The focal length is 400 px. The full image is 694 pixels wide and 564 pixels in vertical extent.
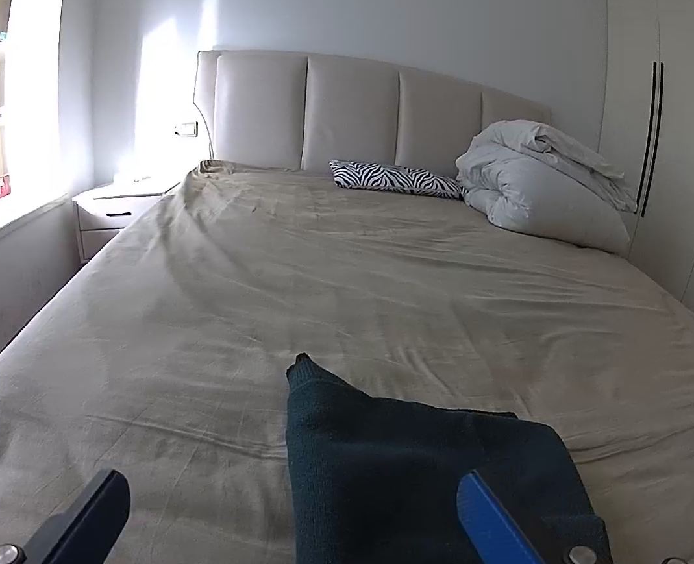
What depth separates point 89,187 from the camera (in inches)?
74.42

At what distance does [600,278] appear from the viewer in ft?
3.402

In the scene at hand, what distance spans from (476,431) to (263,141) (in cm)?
181.4

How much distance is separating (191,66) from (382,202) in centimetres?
130.5

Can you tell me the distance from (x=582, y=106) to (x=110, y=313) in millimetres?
2856

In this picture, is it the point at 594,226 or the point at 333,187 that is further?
the point at 333,187

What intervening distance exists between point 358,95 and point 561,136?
3.232 feet

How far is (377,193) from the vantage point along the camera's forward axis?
5.393ft

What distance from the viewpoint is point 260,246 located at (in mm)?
807

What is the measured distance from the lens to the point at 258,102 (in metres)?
1.795

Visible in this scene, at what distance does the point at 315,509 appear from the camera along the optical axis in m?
0.214

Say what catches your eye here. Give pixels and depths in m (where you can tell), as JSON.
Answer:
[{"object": "nightstand", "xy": [117, 209], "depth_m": 1.660}, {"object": "bed", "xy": [291, 293], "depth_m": 0.612}, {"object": "dark green knitted garment", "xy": [414, 528]}]

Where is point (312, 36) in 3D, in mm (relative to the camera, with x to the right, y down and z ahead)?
(-128, -1315, 1815)

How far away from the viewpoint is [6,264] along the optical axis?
1.141 metres

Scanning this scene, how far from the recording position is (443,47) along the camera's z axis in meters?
1.921

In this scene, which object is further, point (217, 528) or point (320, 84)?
point (320, 84)

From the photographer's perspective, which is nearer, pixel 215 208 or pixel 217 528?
pixel 217 528

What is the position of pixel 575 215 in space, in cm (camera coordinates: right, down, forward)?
(86.4, -28.4, 132.0)
